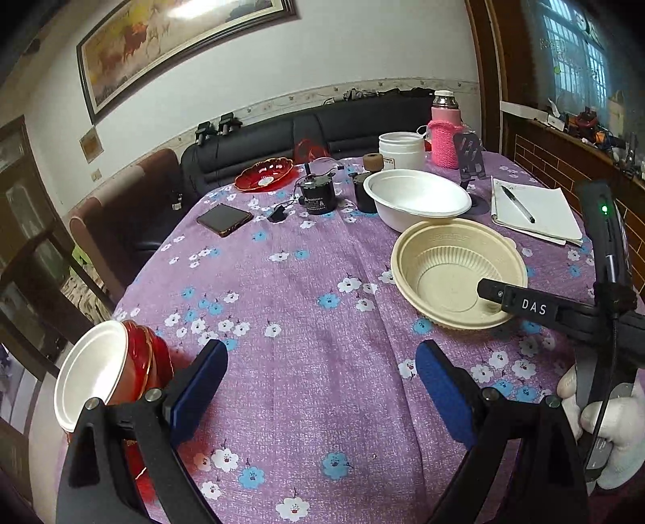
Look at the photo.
Could you check if the spot at (500, 272) is closer to the camera than 0.3 meters?
yes
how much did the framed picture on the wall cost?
Can't tell from the photo.
The white tub at (401, 149) closer than 0.2 meters to the lens?
no
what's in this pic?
A table with a purple floral cloth holds bowls, jars, a pink flask and paper with a pen, with black gripper parts in the foreground and a dark sofa behind.
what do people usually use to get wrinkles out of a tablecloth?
An iron or a steamer.
What distance is the white bowl at (417, 202) from the camera at?
0.359 meters
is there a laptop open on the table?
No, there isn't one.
